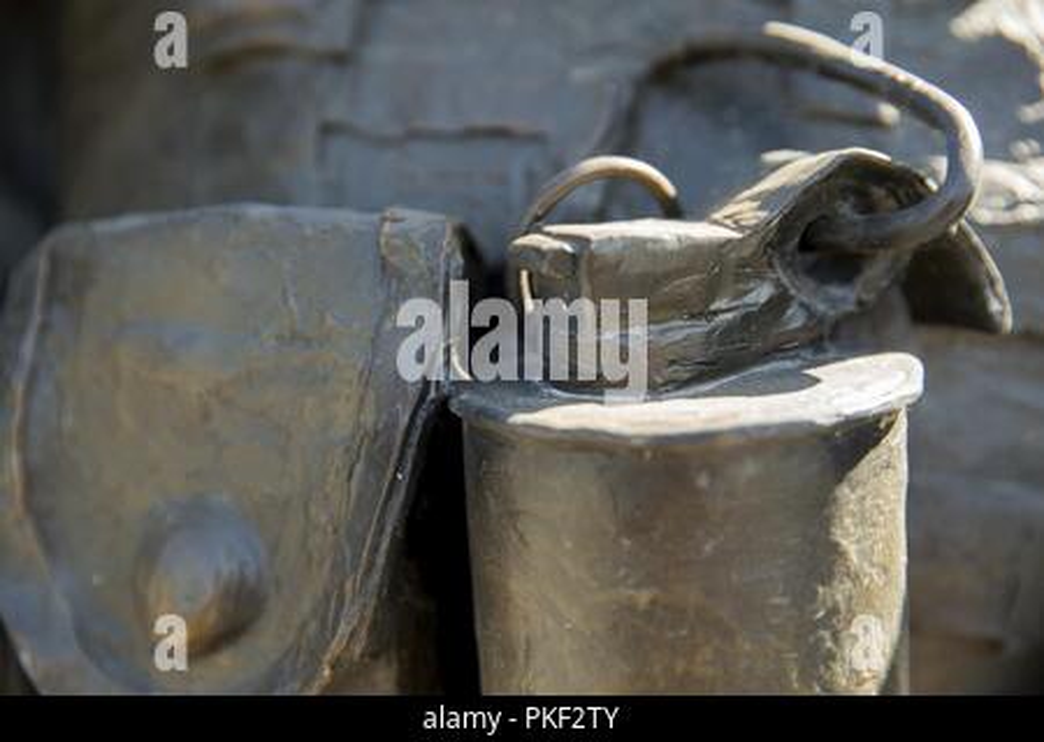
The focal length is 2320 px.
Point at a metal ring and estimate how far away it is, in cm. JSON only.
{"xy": [875, 84], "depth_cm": 47.6}
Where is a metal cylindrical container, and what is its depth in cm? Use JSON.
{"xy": [692, 532], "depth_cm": 41.1}
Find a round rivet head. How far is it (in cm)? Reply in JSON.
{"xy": [203, 571], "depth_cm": 46.0}
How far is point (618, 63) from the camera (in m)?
0.523
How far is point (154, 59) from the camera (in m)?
0.580
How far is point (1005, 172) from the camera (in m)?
0.493
